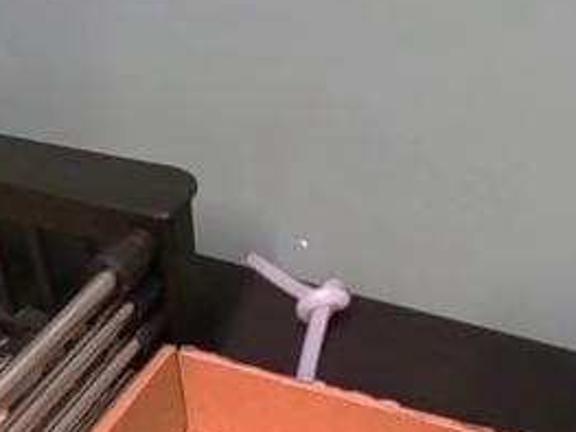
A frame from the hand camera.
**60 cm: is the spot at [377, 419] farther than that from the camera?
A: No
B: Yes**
A

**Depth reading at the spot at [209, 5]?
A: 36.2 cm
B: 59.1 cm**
A

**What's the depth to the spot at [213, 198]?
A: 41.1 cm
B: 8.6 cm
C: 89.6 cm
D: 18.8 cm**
A

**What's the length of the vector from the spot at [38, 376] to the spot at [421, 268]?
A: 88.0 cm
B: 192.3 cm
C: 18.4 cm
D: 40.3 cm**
C

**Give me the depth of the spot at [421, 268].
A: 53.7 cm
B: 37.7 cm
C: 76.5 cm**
B

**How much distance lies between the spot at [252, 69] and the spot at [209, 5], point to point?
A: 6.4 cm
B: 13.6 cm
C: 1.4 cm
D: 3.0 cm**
D

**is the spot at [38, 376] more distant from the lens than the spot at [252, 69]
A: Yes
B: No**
B

